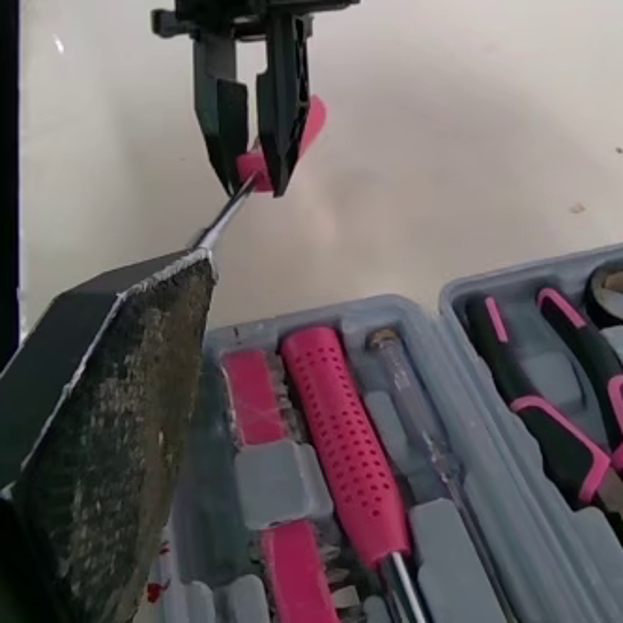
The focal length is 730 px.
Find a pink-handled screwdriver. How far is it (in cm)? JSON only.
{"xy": [347, 444], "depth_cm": 26.0}
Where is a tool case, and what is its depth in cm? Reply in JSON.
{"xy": [592, 620], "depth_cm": 21.8}
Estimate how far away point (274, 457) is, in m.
0.255
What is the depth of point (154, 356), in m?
0.078
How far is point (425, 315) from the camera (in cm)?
30.9
